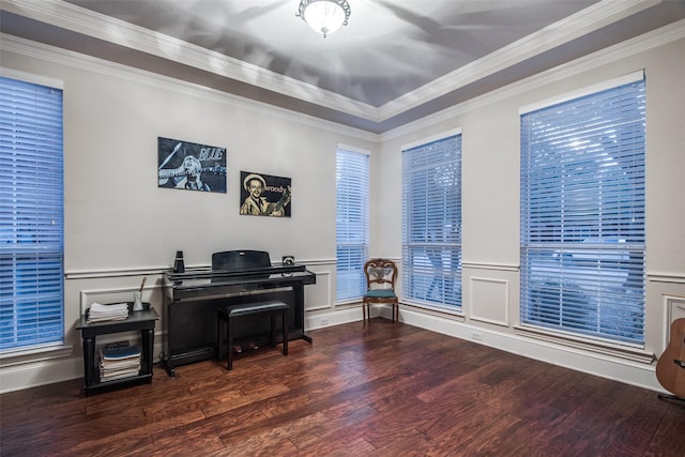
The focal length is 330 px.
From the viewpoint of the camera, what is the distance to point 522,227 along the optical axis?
11.6 feet

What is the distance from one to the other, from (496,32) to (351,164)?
2.52 metres

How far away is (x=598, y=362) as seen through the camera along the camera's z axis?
2.96 metres

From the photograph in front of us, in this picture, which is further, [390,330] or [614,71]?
[390,330]

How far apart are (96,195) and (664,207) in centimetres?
482

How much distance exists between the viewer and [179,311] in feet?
11.1

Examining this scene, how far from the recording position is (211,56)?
10.6 feet

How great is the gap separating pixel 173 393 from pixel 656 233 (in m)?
4.07

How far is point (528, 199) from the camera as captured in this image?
3.49 metres

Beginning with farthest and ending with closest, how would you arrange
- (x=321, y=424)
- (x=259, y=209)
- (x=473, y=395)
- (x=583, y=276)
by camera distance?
(x=259, y=209)
(x=583, y=276)
(x=473, y=395)
(x=321, y=424)

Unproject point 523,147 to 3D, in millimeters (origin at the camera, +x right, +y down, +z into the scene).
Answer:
(1929, -865, 3533)

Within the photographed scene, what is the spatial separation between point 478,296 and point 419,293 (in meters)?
0.98

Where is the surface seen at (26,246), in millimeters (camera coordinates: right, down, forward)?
(-2639, 152, 2773)

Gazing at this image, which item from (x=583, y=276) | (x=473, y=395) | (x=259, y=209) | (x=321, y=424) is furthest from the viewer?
(x=259, y=209)

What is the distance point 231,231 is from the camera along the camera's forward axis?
3826 mm

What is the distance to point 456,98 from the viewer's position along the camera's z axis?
399 centimetres

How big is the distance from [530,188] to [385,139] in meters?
2.37

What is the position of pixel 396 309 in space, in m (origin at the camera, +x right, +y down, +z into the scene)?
(0.78, 1.17, 4.80)

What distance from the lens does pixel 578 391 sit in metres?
2.68

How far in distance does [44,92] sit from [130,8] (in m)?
1.09

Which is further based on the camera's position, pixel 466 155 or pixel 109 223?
pixel 466 155

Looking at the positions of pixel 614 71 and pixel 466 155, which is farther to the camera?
pixel 466 155

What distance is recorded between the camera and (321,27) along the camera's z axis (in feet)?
8.02
